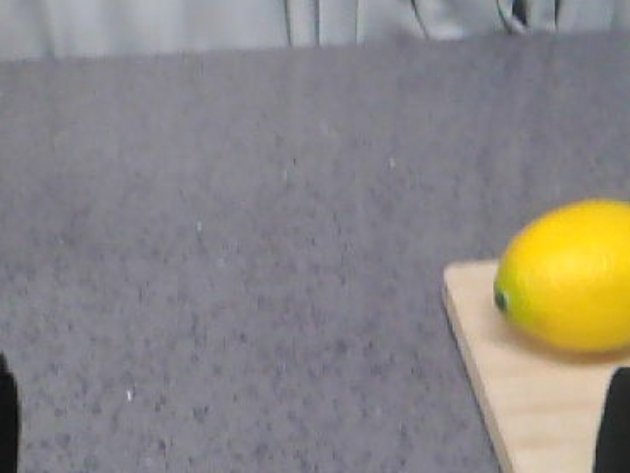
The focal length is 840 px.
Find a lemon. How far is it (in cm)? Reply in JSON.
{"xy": [593, 274], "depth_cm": 35.0}
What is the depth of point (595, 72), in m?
0.664
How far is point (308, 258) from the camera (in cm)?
47.1
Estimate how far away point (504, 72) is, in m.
0.666
